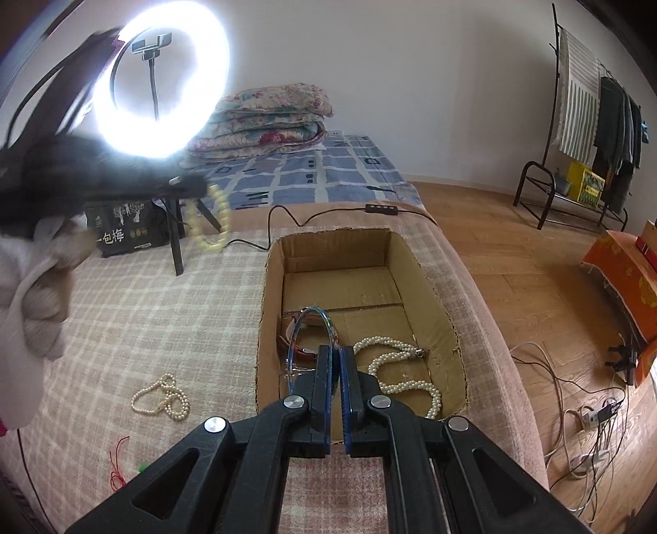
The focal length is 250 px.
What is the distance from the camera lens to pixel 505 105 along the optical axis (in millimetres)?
1089

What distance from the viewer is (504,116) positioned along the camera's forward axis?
1.146 meters

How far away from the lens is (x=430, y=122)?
1277 mm

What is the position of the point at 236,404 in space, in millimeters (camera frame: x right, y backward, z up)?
(-97, -227, -122)

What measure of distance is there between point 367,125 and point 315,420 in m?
1.635

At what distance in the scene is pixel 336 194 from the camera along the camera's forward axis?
625 mm

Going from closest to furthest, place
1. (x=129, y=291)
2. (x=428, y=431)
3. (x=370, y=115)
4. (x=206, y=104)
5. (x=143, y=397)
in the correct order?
(x=428, y=431) → (x=143, y=397) → (x=206, y=104) → (x=129, y=291) → (x=370, y=115)

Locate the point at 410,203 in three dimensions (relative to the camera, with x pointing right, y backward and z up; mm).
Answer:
(187, -553, 192)

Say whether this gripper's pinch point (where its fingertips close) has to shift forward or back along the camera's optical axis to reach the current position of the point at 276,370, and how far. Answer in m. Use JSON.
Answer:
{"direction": "forward", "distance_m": 0.108}

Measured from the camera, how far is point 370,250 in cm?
35.9

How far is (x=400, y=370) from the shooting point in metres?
0.246

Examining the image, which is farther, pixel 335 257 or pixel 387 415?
pixel 335 257

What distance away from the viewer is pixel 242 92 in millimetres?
811

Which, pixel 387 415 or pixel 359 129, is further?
pixel 359 129

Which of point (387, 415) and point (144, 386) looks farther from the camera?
point (144, 386)

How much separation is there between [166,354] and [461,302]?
0.392 metres

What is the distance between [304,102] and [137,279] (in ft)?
2.857

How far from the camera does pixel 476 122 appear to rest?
1.225 meters

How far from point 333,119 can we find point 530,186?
159.3cm

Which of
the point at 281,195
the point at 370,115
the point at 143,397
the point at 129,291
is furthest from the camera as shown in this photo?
the point at 370,115

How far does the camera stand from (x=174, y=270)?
391 millimetres

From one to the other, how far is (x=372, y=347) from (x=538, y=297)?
3.056 feet

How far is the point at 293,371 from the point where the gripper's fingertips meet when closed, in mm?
133

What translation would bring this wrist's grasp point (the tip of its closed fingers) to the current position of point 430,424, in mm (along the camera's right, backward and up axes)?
(30, 63, -7)

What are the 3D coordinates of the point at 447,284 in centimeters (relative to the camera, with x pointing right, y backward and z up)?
(16.8, -33.5, 0.2)

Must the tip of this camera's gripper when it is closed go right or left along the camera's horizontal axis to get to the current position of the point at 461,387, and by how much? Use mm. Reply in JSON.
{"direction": "right", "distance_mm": 108}

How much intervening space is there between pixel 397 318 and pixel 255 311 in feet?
0.596
